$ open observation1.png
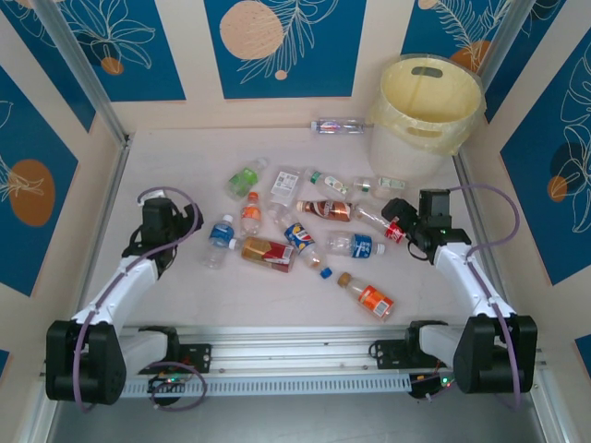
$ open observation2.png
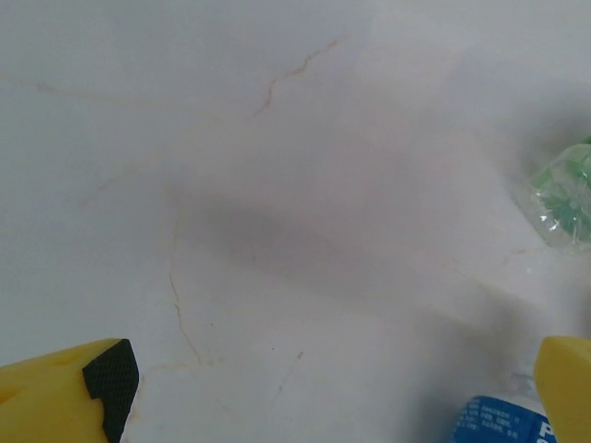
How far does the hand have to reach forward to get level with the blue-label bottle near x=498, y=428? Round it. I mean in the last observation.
0.04 m
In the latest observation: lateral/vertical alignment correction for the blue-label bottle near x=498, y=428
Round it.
right by 0.07 m; down by 0.08 m
